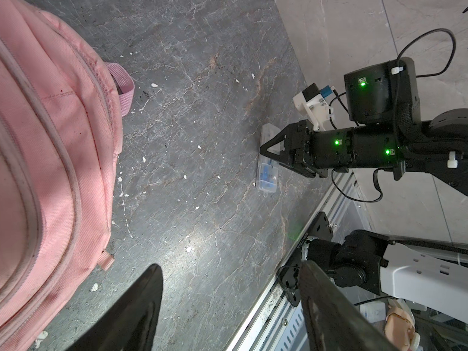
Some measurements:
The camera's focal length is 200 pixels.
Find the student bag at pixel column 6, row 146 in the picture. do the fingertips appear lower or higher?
Lower.
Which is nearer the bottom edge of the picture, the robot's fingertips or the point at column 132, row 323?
The point at column 132, row 323.
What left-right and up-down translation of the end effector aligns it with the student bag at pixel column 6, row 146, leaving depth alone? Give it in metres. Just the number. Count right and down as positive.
-0.136, -0.040
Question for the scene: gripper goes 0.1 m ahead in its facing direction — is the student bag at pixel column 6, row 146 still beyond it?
No.
